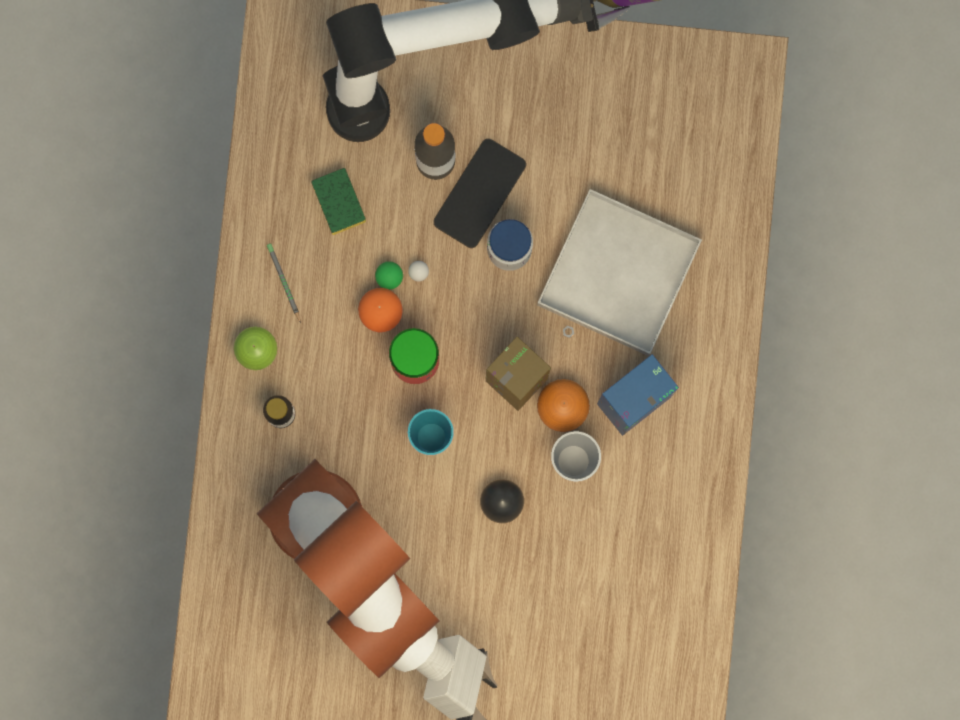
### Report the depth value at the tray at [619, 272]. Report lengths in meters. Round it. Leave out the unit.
4.4

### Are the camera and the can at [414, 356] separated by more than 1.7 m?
yes

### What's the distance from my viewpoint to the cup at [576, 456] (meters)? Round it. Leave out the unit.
4.4

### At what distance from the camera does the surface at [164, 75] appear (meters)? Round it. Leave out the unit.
5.1

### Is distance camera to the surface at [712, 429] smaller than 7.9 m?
yes

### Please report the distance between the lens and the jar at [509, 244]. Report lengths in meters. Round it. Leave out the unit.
4.3

